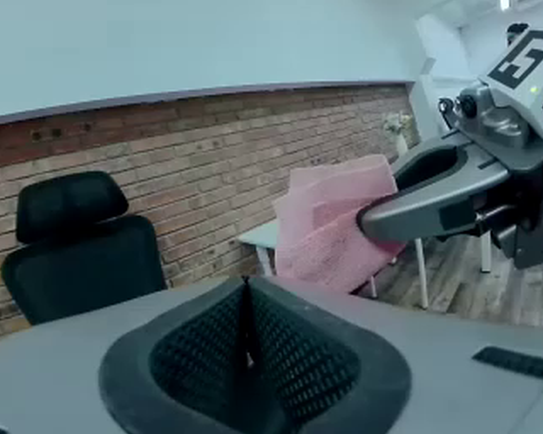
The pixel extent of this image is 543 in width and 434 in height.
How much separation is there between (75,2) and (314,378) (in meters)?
1.281

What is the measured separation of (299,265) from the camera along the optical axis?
187 millimetres

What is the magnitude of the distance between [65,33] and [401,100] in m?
3.073

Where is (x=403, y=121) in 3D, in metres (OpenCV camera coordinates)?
(1.015, -0.679, 1.751)

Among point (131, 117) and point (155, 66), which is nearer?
point (155, 66)

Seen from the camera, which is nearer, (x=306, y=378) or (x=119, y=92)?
(x=306, y=378)

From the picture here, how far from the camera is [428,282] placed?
5.830 feet

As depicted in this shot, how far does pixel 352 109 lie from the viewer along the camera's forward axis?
1.923 metres

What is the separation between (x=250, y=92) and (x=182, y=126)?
478 mm

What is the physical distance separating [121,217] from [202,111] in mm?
640

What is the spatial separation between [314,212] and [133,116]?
106.9 centimetres

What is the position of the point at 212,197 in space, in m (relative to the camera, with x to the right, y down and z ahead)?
(-0.275, -0.087, 1.185)

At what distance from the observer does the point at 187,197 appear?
3.635ft

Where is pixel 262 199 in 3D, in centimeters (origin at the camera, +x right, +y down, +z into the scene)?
(-4.9, -9.3, 135.5)

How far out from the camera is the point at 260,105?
4.468 feet

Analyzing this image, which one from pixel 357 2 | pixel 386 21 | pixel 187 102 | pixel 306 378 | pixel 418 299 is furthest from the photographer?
pixel 386 21

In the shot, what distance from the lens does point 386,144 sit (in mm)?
2211

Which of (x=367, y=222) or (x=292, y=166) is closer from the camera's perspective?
(x=367, y=222)

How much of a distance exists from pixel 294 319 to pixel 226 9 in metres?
1.471

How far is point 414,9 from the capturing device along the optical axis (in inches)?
89.40

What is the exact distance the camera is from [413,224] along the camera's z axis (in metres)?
0.160

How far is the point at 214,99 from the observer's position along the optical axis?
1184 millimetres

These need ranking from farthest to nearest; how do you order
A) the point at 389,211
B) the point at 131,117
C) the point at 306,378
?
the point at 131,117 > the point at 389,211 > the point at 306,378
